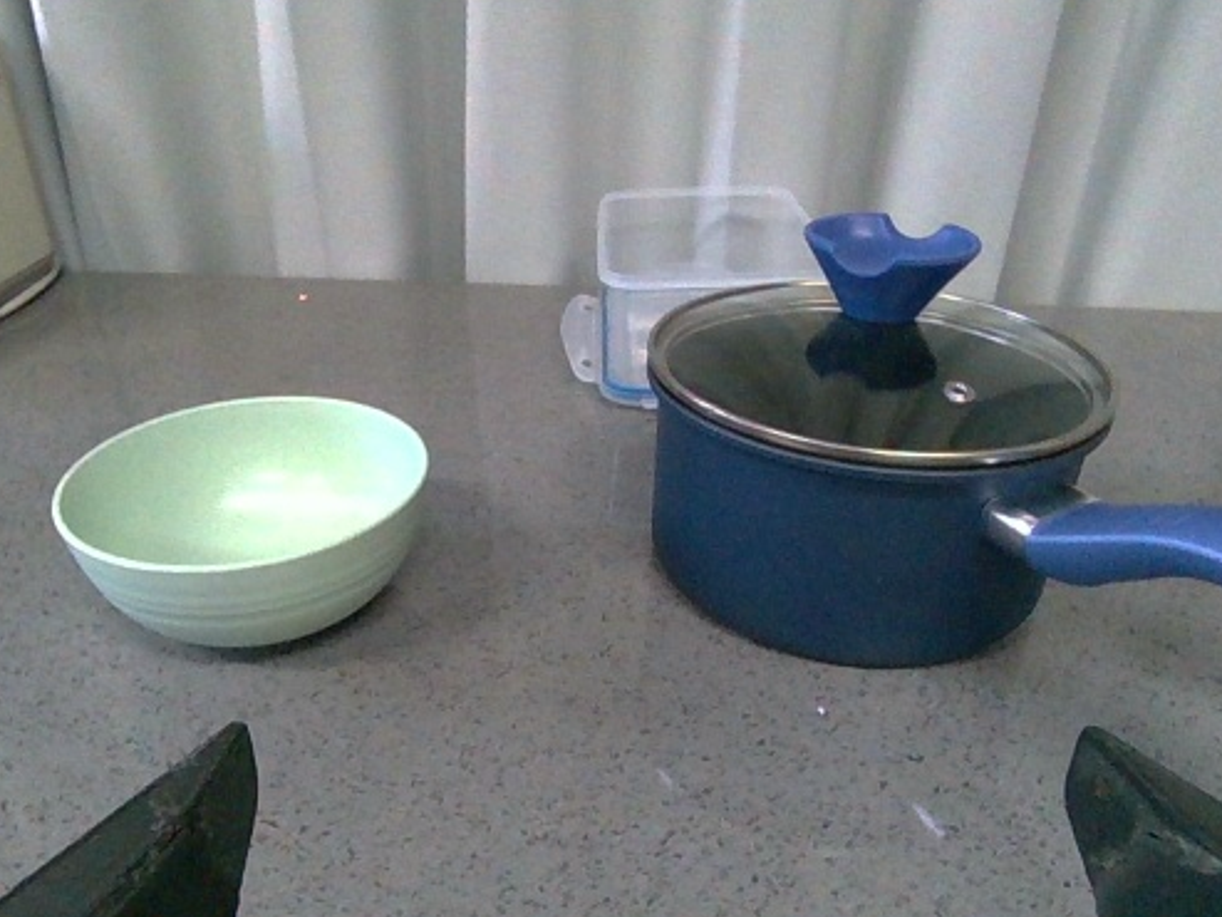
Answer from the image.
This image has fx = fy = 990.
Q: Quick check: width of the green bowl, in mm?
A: 123 mm
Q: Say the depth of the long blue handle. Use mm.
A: 260 mm
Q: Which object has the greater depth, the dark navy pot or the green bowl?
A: The green bowl
